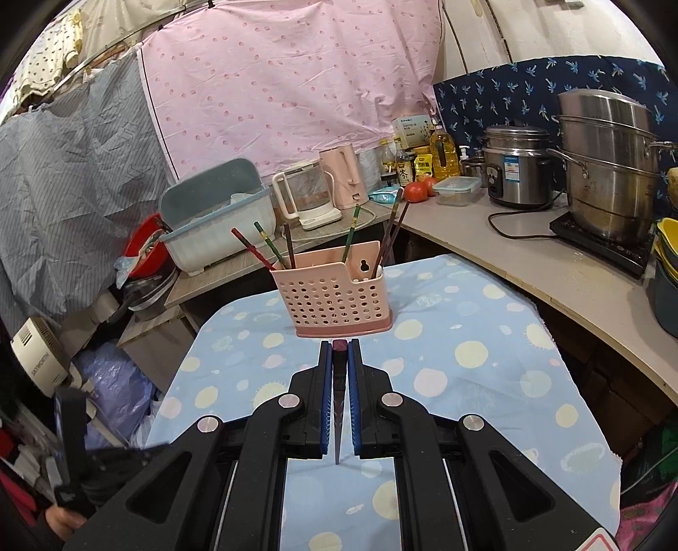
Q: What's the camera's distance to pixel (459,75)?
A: Roughly 90.0 centimeters
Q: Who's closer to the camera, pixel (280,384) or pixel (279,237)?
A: Pixel (280,384)
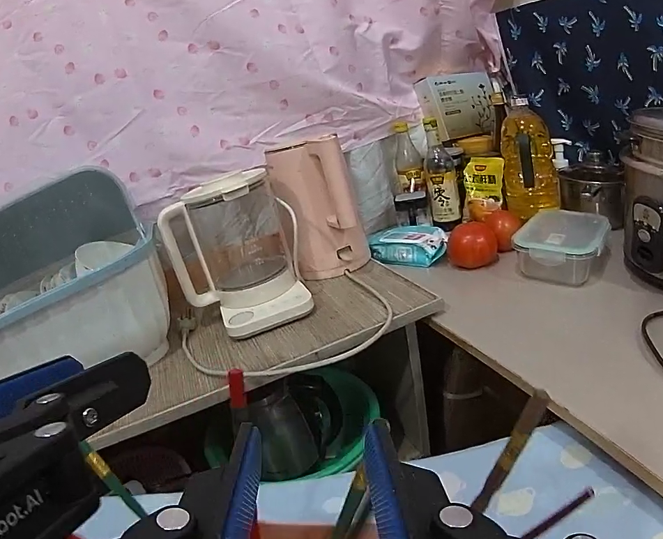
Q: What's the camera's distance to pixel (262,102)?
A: Roughly 83.3 centimeters
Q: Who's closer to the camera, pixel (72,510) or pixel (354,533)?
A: Pixel (72,510)
